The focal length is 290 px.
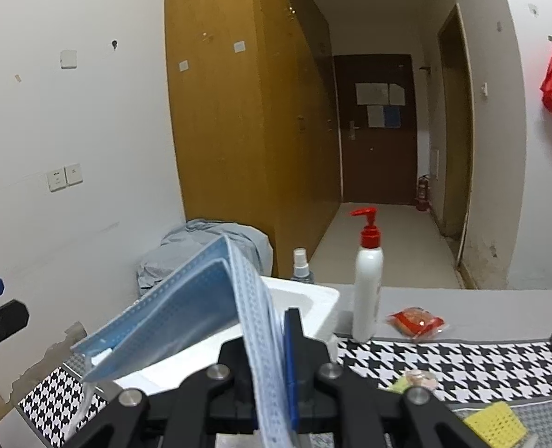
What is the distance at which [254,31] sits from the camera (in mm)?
1219

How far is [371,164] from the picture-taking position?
142.98 inches

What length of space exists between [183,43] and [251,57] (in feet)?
1.530

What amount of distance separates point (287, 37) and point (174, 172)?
119.0 centimetres

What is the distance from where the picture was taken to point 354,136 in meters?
3.591

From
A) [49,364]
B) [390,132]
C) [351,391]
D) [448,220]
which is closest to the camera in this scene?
[351,391]

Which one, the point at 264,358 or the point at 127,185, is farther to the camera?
the point at 127,185

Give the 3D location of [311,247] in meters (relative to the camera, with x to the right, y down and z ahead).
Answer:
(0.296, 0.193, 2.388)

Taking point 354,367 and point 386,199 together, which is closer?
point 354,367

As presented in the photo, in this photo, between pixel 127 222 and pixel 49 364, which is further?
pixel 127 222

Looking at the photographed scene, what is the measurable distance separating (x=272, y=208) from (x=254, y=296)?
4.772 ft

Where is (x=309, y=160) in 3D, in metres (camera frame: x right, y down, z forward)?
(0.266, -0.507, 2.244)

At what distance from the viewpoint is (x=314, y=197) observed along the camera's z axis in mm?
2447

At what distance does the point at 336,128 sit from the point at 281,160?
2171 millimetres

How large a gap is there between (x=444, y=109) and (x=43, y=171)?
9.970 feet

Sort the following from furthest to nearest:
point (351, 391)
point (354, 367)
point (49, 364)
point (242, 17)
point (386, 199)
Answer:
point (386, 199), point (242, 17), point (49, 364), point (354, 367), point (351, 391)

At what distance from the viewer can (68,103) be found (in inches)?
35.54

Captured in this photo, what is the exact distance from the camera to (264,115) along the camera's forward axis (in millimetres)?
1376

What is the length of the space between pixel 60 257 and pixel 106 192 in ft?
1.230

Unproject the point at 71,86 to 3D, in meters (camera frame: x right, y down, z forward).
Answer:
(-0.874, -0.615, 0.896)

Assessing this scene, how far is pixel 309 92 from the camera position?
219.4 cm

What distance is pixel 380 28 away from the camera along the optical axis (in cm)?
294.7

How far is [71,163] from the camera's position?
96.6 centimetres
